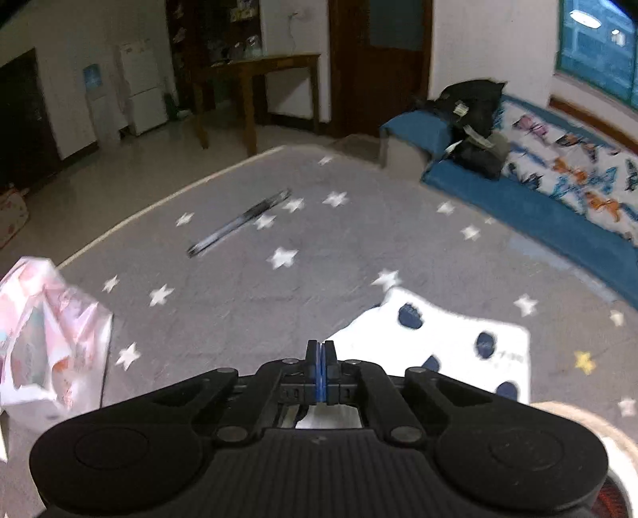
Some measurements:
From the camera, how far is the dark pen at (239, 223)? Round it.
32 cm
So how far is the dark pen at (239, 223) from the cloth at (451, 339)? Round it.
25 cm
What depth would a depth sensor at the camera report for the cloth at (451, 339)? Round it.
18 cm
